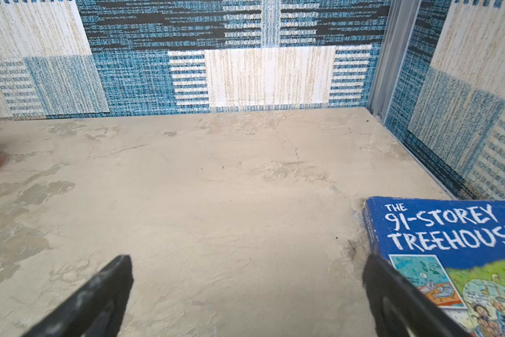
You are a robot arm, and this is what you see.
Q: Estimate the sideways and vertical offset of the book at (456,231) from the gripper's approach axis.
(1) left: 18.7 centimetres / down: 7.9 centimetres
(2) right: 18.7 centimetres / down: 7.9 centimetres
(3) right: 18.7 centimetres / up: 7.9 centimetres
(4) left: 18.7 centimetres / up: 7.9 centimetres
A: 2
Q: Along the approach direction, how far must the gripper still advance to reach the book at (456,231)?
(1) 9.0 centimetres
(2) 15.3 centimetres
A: 1
